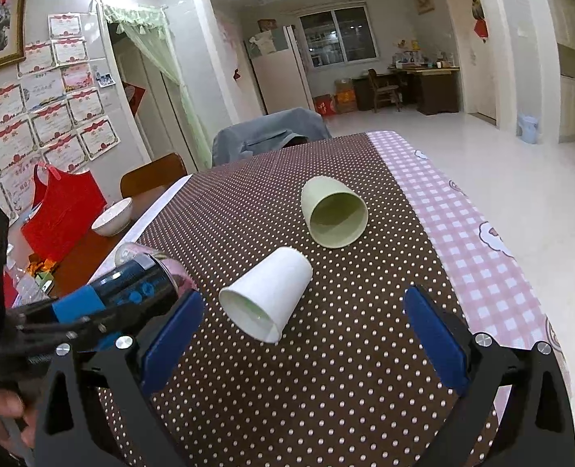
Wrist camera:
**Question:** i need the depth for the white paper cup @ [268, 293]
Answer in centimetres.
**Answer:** Approx. 22.0 centimetres

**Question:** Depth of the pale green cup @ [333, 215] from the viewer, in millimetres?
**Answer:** Approx. 358 millimetres

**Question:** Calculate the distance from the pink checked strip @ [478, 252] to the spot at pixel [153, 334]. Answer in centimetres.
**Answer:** Approx. 31.7 centimetres

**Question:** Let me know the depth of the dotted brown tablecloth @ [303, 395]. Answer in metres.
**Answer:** Approx. 0.185 metres

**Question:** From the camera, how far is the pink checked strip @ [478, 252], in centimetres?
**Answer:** Approx. 23.6 centimetres

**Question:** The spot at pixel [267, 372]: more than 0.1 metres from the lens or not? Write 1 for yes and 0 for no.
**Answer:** 1

